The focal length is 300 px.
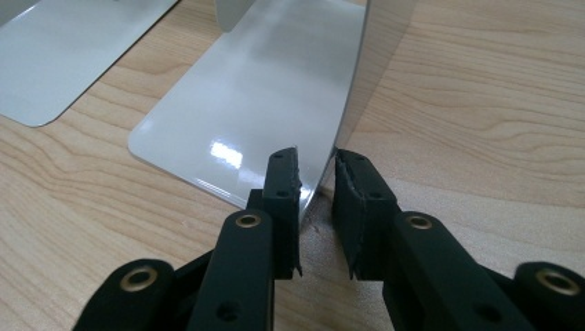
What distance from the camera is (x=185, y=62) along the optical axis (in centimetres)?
15.5

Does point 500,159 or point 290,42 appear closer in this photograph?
point 500,159

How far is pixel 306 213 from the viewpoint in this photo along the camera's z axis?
11.1 cm

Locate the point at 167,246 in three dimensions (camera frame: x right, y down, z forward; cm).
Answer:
(-4.4, 2.8, 10.6)

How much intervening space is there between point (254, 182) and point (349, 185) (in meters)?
0.047

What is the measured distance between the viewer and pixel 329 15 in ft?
0.559

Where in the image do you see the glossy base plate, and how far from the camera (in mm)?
(264, 104), 137 mm

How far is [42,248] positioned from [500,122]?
0.188 m

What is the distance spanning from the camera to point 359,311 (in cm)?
9.4

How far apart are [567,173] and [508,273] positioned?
52 mm

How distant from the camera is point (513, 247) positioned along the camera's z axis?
0.102 metres

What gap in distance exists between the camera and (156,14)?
178 mm

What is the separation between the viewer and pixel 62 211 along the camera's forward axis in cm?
11.5

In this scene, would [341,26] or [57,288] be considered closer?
[57,288]

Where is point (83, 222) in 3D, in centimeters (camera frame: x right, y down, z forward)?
(-7.8, 2.1, 11.2)

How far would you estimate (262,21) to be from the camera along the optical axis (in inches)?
6.67

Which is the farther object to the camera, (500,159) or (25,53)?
(25,53)

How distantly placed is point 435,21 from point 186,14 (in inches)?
5.63
